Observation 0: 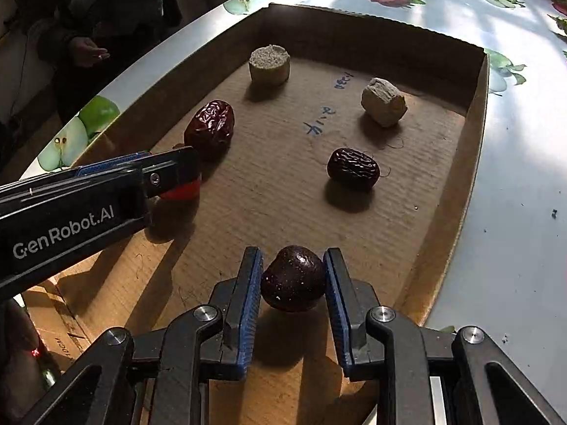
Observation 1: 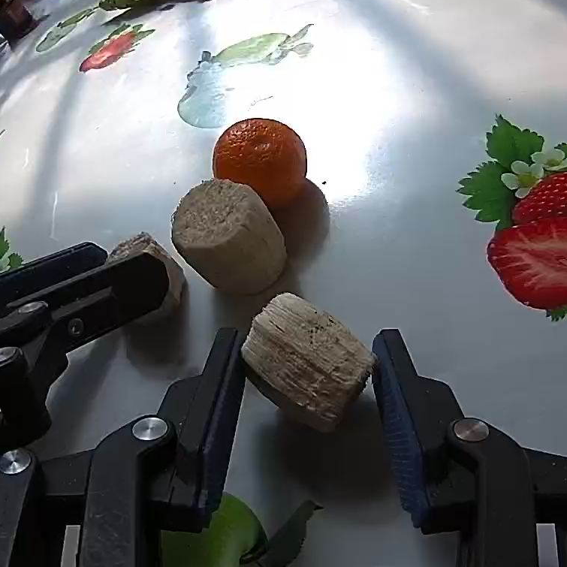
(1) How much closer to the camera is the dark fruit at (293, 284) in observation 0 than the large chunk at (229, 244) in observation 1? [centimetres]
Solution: 3.1
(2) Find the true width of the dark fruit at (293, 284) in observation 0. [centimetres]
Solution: 2.3
